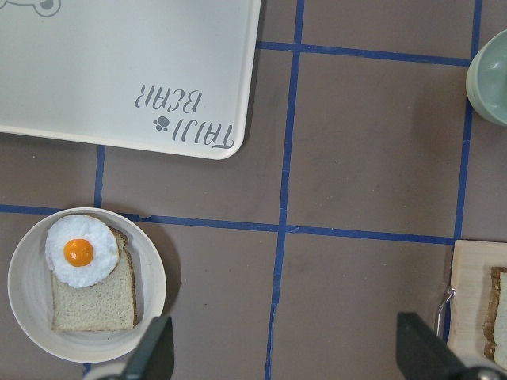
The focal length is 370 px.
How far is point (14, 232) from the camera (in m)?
0.483
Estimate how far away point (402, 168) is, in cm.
48.8
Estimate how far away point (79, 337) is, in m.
0.481
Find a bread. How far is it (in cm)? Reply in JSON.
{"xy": [495, 324], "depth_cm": 47.5}
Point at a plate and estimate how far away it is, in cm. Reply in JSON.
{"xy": [28, 280], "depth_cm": 47.1}
